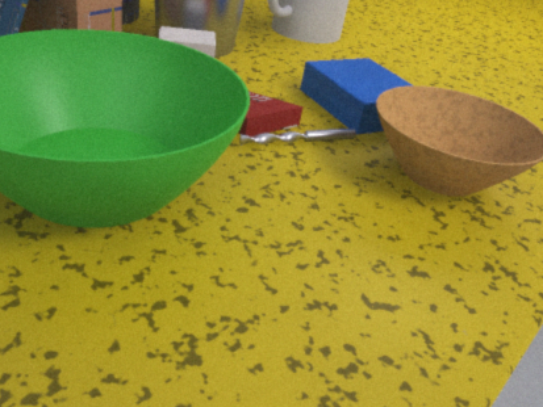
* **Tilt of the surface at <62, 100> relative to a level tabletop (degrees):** 56
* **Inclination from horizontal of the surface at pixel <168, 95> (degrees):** 59
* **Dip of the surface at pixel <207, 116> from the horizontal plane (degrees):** 60
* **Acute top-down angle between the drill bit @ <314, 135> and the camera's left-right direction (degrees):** 23
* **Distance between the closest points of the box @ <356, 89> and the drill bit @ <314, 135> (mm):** 5
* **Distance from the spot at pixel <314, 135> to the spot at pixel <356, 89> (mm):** 58
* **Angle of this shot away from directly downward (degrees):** 56
